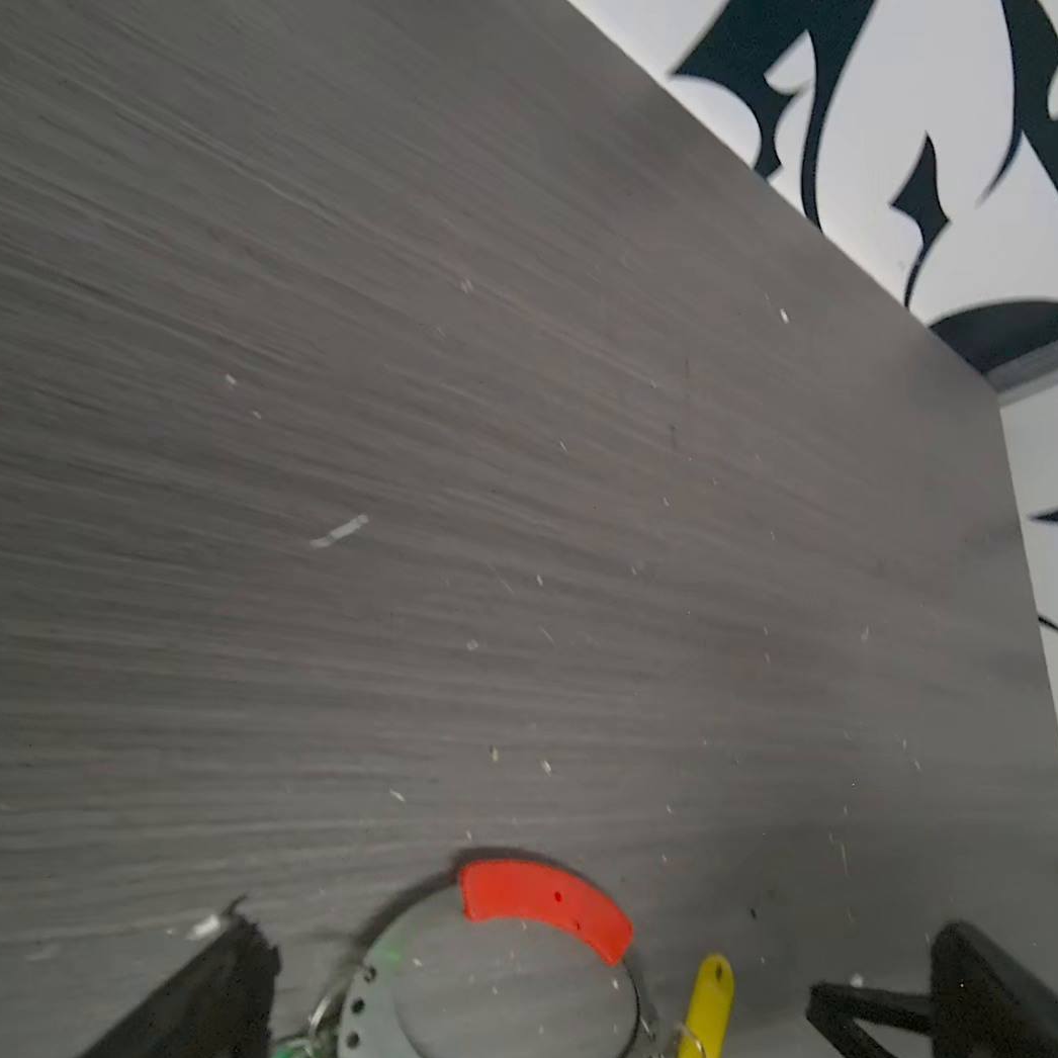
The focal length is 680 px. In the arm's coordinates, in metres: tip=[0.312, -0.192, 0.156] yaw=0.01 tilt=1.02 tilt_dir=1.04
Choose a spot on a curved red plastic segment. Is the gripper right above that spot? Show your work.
Curved red plastic segment: pixel (531, 891)
Spot straight below the gripper: (274, 911)
Gap right in the image ≈ 0.087 m
Gap up in the image ≈ 0.002 m
Image right, in the arm's axes = (cos(yaw), sin(yaw)) = (cos(0.01), sin(0.01)) = (1.000, 0.010)
Image up, in the arm's axes = (-sin(yaw), cos(yaw)) = (-0.010, 1.000)
Move = gap right × image right + gap up × image up = 0.087 × (1.000, 0.010) + 0.002 × (-0.010, 1.000) = (0.087, 0.003) m
New position = tip + move = (0.312, -0.192) + (0.087, 0.003) = (0.399, -0.189) m
Length of the move = √(0.087² + 0.003²) = 0.087 m
Lined up (within 0.02 m)? 0.087 ≥ 0.02, so no
